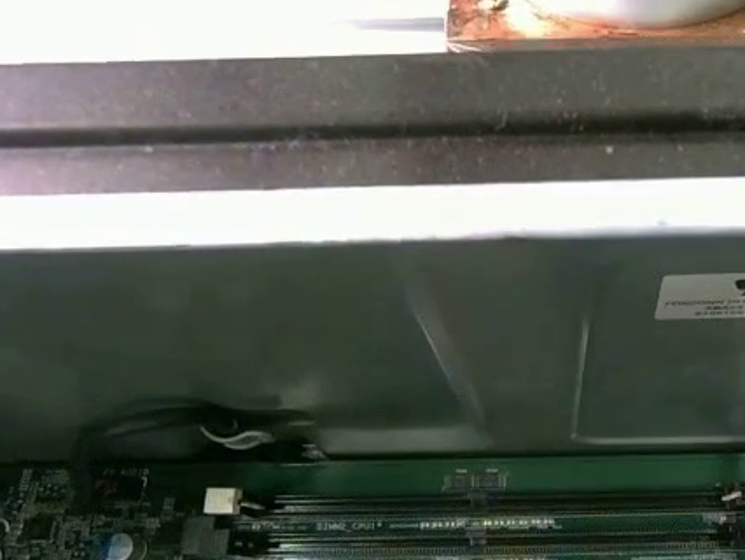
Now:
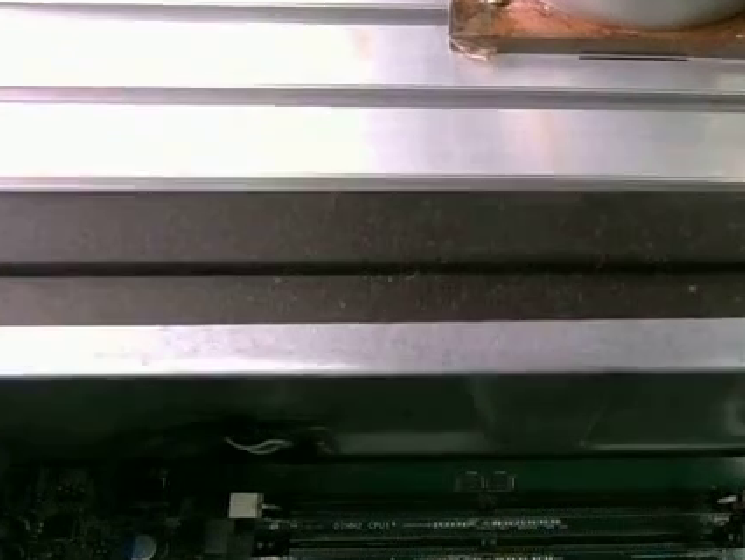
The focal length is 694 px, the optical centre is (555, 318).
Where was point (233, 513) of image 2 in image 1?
[209, 508]
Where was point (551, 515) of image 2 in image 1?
[544, 514]
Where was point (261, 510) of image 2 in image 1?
[239, 507]
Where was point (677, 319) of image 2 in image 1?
[591, 182]
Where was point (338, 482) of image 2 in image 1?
[322, 481]
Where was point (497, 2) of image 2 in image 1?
[494, 7]
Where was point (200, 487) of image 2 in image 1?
[182, 487]
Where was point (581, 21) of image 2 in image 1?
[578, 23]
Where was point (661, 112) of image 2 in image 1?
hidden
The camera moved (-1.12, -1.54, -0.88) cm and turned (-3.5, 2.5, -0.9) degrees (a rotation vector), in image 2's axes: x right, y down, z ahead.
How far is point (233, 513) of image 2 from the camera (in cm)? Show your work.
In image 1: (209, 508)
Lens distortion: small
Without the rotation = (209, 508) rotated by (3.5, -2.5, 0.9) degrees = (173, 461)
Parallax in x = 173 - 233 = -60 px
Pixels from centre = 173 - 555 = -382 px
Depth = (focal length * move right - pixels from centre * move ahead) / parallax = (694 * (-1.12) - (-382) * (-0.88)) / (-60) = (-777.28 - 336.16) / (-60) = -1113.44 / (-60) = 18.6 cm
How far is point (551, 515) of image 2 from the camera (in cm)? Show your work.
In image 1: (544, 514)
Lens distortion: small
Without the rotation = (544, 514) rotated by (3.5, -2.5, 0.9) degrees = (511, 469)
Parallax in y = 469 - 515 = -46 px
Pixels from centre = 469 - 318 = 151 px
Depth = (focal length * move down - pixels from centre * move ahead) / parallax = (694 * (-1.54) - 151 * (-0.88)) / (-46) = (-1068.76 - (-132.88)) / (-46) = -935.88 / (-46) = 20.3 cm
